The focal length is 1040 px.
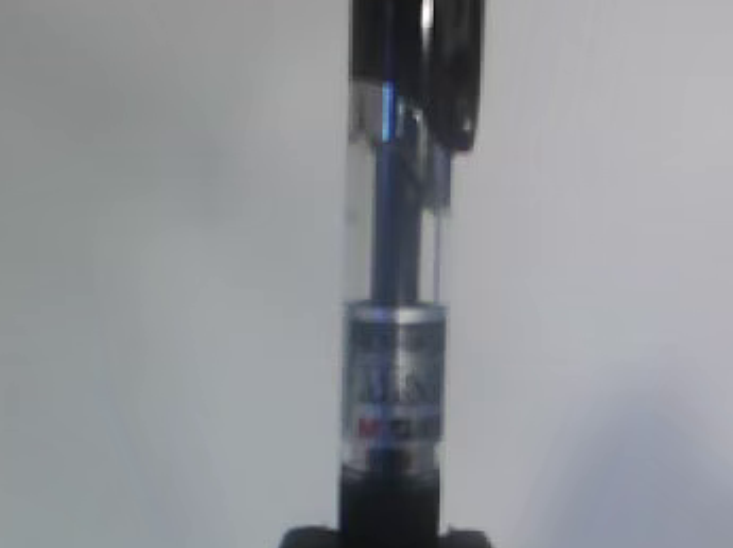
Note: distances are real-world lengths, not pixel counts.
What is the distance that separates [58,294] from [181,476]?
58mm

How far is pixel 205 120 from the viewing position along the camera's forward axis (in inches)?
11.75

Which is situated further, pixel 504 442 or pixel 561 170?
pixel 561 170

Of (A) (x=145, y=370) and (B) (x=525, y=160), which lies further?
(B) (x=525, y=160)

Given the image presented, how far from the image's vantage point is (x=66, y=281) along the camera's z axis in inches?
10.87

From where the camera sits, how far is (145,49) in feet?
0.979

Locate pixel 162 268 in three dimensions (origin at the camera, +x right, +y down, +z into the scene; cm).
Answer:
(-5.5, -0.1, 28.4)

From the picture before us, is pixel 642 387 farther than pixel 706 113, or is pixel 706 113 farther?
pixel 706 113

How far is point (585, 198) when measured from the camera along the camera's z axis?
33.0 centimetres

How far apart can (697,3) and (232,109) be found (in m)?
0.168

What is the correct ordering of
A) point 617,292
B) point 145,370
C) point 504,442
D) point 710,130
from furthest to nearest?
point 710,130
point 617,292
point 504,442
point 145,370

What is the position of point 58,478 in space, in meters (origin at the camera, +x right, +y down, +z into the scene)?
(-0.078, 0.052, 0.263)

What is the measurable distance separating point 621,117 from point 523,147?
38 millimetres

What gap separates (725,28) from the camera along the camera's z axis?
362mm

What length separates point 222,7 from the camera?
30.9cm

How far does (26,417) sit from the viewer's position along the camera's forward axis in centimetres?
26.5

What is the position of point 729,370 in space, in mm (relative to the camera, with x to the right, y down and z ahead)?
(115, 31, 330)

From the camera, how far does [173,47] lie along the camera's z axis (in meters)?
0.301

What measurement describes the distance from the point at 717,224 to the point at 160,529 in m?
0.201

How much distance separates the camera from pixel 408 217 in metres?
0.105

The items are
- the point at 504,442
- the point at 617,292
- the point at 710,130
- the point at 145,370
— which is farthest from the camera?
the point at 710,130

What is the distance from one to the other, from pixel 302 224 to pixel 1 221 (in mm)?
81

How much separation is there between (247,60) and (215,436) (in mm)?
109
